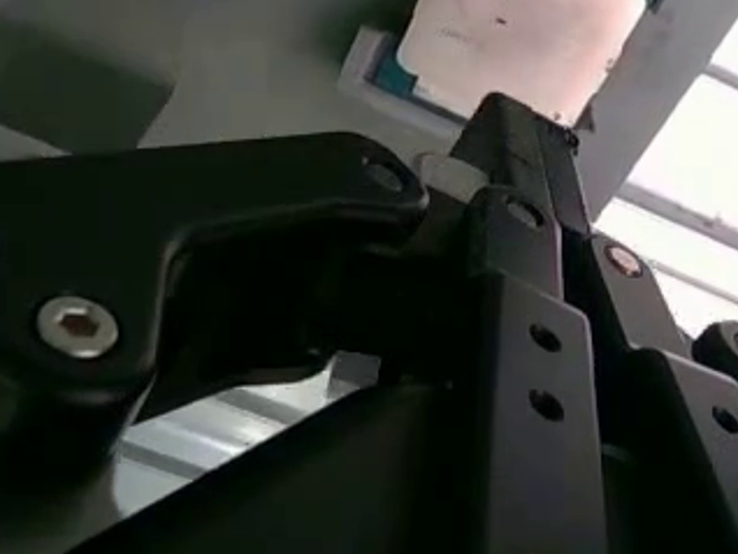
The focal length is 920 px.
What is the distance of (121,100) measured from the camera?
21.7cm

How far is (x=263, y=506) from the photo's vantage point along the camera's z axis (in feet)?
0.241

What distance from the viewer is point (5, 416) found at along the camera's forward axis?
0.232ft

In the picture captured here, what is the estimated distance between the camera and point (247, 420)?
0.300m

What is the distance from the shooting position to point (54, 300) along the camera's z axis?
7.7 centimetres

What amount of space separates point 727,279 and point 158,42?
0.159m

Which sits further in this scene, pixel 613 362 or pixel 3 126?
pixel 3 126

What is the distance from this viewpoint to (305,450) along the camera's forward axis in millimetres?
81

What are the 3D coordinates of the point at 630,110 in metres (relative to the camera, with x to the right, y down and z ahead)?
(0.061, -0.039, 0.209)

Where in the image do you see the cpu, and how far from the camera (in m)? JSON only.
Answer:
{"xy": [511, 19], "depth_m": 0.186}

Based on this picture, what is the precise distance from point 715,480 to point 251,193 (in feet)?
0.183

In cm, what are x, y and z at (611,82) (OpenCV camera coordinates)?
(5.6, -4.5, 20.4)

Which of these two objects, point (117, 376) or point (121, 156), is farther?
point (121, 156)

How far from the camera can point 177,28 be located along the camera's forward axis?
21.1 cm

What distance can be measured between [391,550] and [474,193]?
0.072m

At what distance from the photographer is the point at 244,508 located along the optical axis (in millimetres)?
73

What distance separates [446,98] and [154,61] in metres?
0.071

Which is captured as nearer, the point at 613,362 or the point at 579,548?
the point at 579,548
